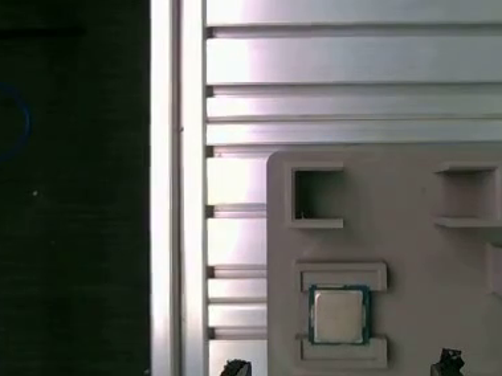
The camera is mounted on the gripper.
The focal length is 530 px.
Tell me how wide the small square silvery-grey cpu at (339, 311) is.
1.4 inches
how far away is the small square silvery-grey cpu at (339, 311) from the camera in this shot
12.8 inches
